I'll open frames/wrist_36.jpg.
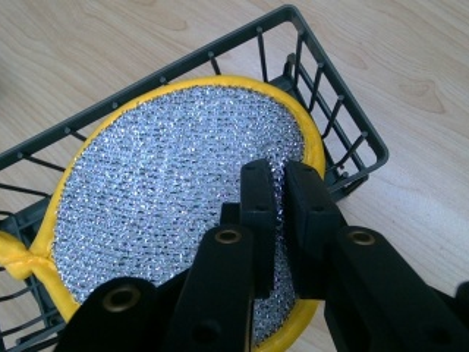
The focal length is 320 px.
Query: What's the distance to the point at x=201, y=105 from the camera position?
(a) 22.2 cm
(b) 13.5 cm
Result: b
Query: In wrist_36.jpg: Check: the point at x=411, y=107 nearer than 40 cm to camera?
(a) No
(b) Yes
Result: b
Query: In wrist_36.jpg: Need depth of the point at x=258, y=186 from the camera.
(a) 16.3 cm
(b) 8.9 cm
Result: b
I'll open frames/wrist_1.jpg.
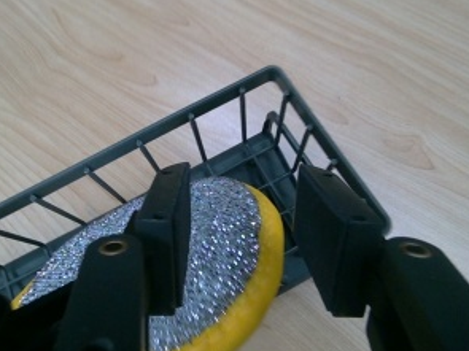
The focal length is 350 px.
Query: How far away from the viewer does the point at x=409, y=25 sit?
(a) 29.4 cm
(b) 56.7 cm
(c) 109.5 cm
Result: a
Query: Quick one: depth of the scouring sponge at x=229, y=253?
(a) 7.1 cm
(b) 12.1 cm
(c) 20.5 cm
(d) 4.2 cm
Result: b
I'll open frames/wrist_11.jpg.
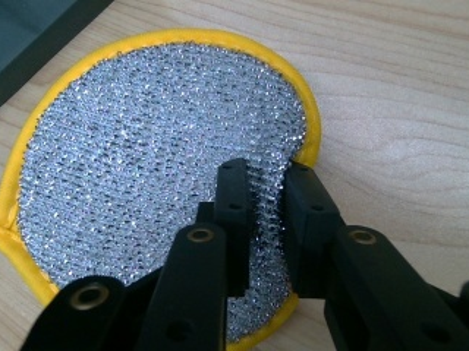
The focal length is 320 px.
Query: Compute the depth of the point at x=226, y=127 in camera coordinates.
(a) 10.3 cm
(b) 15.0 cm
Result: a
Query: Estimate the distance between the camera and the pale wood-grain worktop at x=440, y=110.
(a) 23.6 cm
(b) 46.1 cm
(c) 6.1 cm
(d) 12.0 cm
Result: d
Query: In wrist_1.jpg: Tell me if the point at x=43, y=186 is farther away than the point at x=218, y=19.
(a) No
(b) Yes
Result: a
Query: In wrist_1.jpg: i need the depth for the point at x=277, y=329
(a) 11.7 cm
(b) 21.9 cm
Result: b
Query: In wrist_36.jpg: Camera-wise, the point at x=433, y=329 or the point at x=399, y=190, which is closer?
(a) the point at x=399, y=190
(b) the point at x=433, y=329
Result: b
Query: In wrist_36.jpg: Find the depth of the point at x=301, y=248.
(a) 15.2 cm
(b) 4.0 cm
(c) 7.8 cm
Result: c
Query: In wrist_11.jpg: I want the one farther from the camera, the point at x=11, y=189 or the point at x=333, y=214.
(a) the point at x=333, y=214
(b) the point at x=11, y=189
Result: b
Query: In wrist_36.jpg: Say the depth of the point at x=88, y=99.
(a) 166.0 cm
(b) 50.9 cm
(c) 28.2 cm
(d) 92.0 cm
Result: c
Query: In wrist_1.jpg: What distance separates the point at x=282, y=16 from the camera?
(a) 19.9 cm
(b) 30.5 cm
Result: b
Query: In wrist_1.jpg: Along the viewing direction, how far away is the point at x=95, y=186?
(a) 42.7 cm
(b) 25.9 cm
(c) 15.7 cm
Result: b
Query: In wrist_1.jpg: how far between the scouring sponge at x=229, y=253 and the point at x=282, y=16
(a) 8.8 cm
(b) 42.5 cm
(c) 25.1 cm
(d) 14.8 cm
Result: c
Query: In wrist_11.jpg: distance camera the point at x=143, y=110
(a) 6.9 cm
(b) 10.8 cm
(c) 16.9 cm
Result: b
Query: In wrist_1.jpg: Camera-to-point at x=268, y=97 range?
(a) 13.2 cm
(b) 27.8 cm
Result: b
